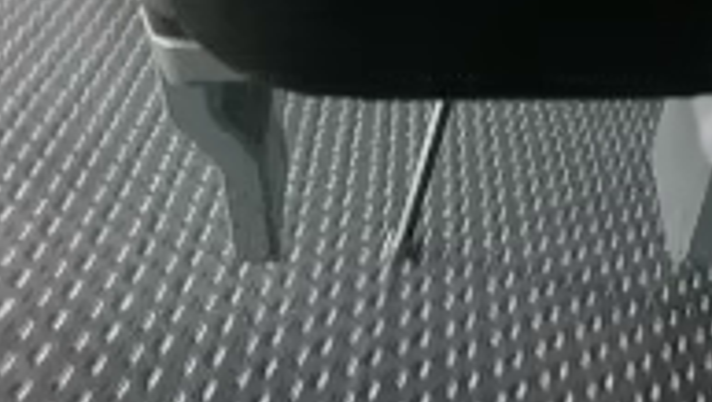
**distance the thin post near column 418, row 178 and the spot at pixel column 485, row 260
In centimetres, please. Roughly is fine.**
6

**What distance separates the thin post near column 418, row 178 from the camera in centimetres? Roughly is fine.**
50

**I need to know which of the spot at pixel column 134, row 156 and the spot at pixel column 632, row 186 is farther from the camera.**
spot at pixel column 632, row 186

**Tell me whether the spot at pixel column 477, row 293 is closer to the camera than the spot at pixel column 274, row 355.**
No

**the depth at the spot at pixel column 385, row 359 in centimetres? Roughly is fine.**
44

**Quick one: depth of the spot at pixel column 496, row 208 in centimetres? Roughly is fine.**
57

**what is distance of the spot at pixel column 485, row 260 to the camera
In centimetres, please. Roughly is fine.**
53

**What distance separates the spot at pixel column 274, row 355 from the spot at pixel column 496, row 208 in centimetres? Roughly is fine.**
19

